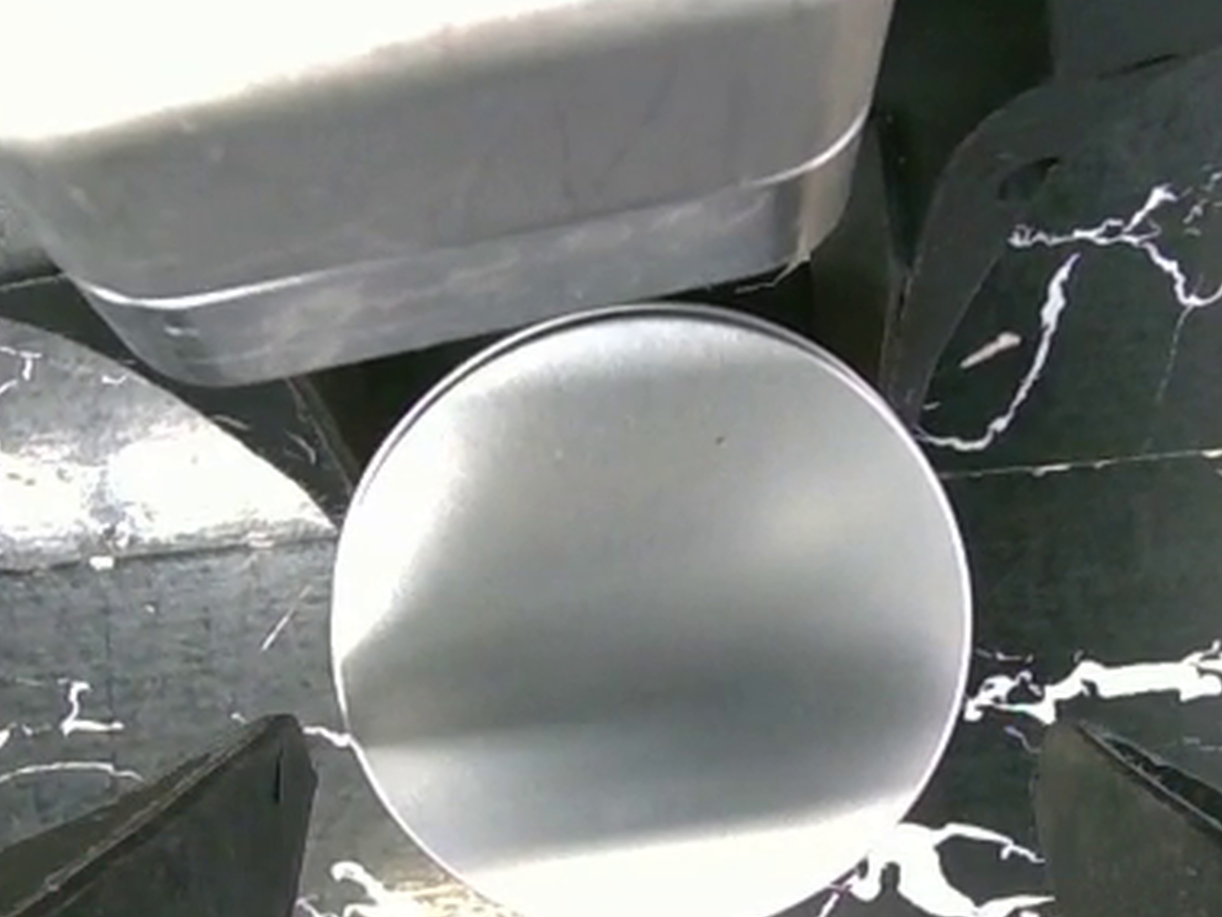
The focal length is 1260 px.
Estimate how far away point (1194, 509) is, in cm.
23.4
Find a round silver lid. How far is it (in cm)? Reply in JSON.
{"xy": [654, 609], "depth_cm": 15.9}
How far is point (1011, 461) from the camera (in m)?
0.23
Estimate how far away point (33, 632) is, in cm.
22.8
